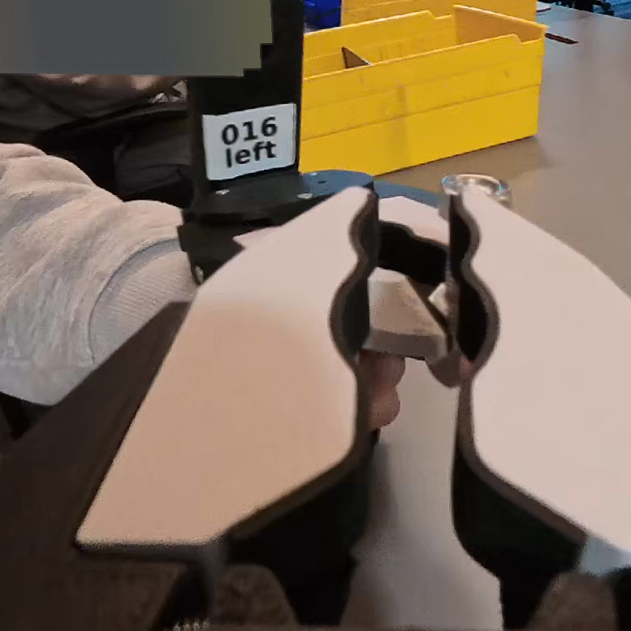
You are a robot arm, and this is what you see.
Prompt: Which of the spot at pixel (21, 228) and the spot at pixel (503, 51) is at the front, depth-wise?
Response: That's the spot at pixel (21, 228).

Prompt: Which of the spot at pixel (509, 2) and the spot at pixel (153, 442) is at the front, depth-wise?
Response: That's the spot at pixel (153, 442).

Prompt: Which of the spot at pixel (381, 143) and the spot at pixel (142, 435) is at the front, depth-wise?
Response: That's the spot at pixel (142, 435).

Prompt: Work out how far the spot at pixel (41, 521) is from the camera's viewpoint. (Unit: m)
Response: The spot at pixel (41, 521) sits about 0.074 meters away.

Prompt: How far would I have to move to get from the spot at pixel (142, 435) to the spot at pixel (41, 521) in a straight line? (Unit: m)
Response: That's roughly 0.013 meters.

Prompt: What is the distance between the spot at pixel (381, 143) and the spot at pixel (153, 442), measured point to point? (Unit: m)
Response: Around 0.515 meters, point to point.

